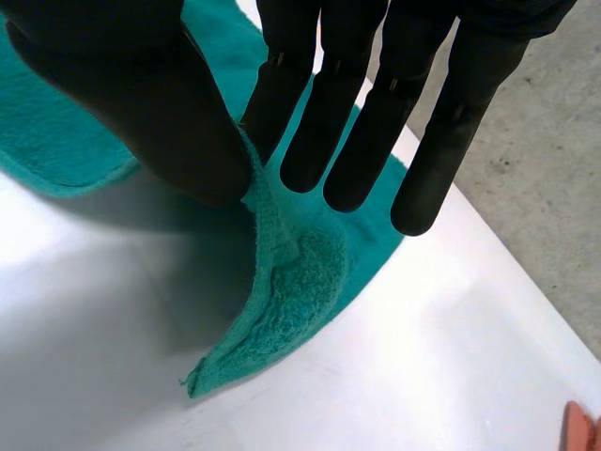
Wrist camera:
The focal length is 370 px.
Operator: What's the 3D distance pixel (x=506, y=367) to pixel (x=53, y=256) in cm?
Robot: about 36.2 centimeters
Operator: What's the 3D distance pixel (x=540, y=250) to pixel (x=394, y=113) in cm?
Robot: about 54.2 centimeters
Operator: What's the 3D distance pixel (x=392, y=375) to pixel (x=465, y=236) in cm?
Robot: about 30.4 centimeters
Operator: Depth of pixel (x=392, y=375) from the viewer in cm?
Robot: about 23.4 centimeters
Operator: Assess if pixel (x=394, y=113) is at a larger distance from the camera than pixel (x=506, y=367).
Robot: no
Operator: Find the depth of pixel (x=403, y=149). Use cm.
Robot: about 54.8 centimeters
